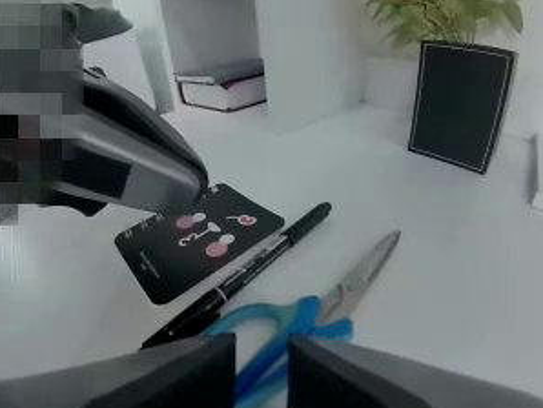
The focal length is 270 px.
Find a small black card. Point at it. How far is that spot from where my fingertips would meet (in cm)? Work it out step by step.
Where the fingertips would meet: pixel (244, 330), depth ~ 10.7 cm
Small black card: pixel (197, 241), depth ~ 17.9 cm
Ahead = object depth - fingertip depth = 17.9 - 10.7 = 7.2 cm
Right of the fingertips ~ -3.5 cm
Down from the fingertips ~ -2.7 cm
Total distance = sqrt(ahead**2 + right**2 + down**2) = sqrt(7.2**2 + (-3.5)**2 + (-2.7)**2) = 8.4 cm
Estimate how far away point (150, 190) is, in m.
0.12
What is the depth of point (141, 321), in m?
0.14
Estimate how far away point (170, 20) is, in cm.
43.8
